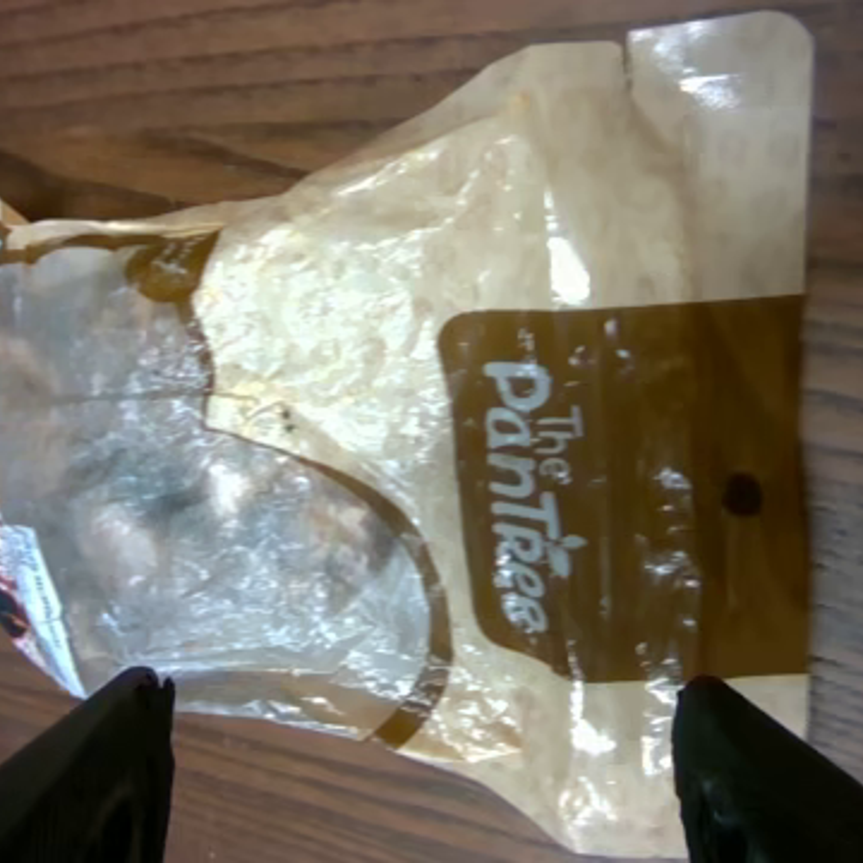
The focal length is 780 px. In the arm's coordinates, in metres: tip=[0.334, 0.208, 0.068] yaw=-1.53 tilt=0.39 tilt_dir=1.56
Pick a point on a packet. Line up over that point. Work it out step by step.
Packet: pixel (360, 427)
Where the gripper would land: (556, 519)
Error right in the image ≈ -0.040 m
Error up in the image ≈ 0.011 m
Image right, in the arm's axes = (cos(yaw), sin(yaw)) = (cos(-1.53), sin(-1.53)) = (0.041, -0.999)
Image up, in the arm's axes = (-sin(yaw), cos(yaw)) = (0.999, 0.041)
Move = error right × image right + error up × image up = -0.040 × (0.041, -0.999) + 0.011 × (0.999, 0.041) = (0.009, 0.040) m
New position = tip + move = (0.334, 0.208) + (0.009, 0.040) = (0.343, 0.248) m
Length of the move = √(0.009² + 0.040²) = 0.041 m
Lined up before the move (within 0.02 m)? 0.041 ≥ 0.02, so no
